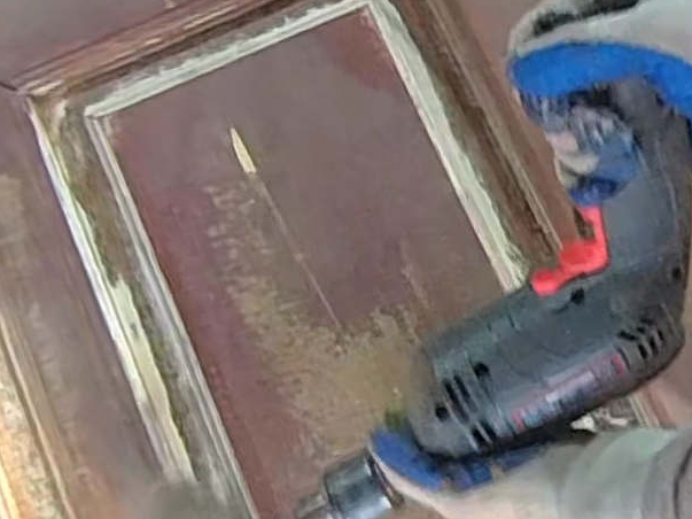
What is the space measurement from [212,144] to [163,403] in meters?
0.177

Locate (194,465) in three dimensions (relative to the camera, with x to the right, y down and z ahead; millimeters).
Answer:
(-93, 130, 562)

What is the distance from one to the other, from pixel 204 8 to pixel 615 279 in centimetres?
37.7

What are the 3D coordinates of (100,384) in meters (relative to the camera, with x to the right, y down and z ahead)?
(-0.154, 0.081, 0.583)

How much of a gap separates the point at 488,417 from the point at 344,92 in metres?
0.280

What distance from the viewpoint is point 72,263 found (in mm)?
605

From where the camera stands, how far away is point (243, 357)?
0.573 m

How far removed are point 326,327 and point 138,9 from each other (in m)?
0.264

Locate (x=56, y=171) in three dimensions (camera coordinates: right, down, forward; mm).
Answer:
(-191, -58, 628)

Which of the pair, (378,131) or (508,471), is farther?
(378,131)

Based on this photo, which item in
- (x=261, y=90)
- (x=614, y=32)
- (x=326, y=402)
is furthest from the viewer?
(x=261, y=90)

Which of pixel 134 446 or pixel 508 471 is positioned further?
pixel 134 446

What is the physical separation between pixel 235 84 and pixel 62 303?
0.186 meters

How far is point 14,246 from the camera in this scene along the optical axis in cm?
60.5

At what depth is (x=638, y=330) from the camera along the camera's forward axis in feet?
1.345

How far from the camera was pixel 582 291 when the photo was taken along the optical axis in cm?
41.1

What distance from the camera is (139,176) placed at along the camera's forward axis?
0.608 metres

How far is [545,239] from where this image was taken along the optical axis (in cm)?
56.0

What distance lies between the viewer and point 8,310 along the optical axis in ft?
1.954

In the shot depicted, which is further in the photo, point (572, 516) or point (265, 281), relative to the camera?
point (265, 281)

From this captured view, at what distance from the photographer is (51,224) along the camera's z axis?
0.611 m

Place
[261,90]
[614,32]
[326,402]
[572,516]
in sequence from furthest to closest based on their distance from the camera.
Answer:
[261,90] → [326,402] → [572,516] → [614,32]

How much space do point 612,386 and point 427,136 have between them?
0.798ft
